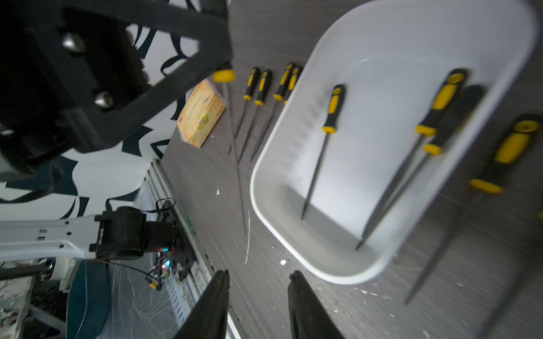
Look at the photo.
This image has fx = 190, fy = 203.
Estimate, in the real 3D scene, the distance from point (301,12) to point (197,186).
Roughly 15.5 inches

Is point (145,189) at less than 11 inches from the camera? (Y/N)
N

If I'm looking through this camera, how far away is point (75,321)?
Roughly 24.0 inches

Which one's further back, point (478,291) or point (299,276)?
Point (478,291)

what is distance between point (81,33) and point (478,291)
Roughly 11.5 inches

